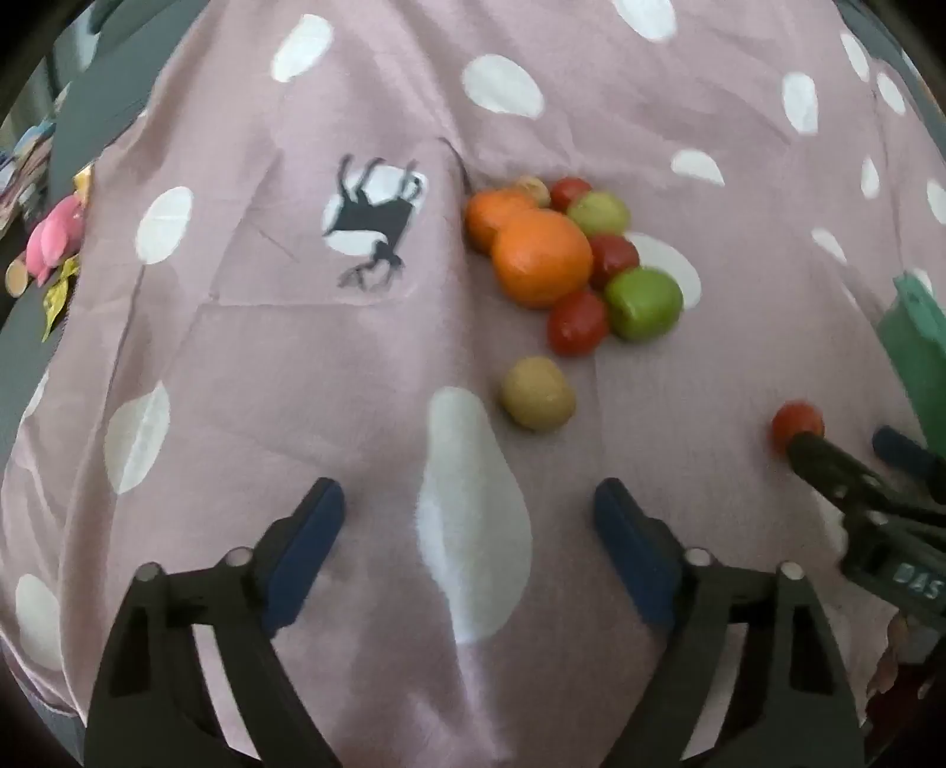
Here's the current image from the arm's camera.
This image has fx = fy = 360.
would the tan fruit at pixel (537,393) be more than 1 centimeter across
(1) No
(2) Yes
2
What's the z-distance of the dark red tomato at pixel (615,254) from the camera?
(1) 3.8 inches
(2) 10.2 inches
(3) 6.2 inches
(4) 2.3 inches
3
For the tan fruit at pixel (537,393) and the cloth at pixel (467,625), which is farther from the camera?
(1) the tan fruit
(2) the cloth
1
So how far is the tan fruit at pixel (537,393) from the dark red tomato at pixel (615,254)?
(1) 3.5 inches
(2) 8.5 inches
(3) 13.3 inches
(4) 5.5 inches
1
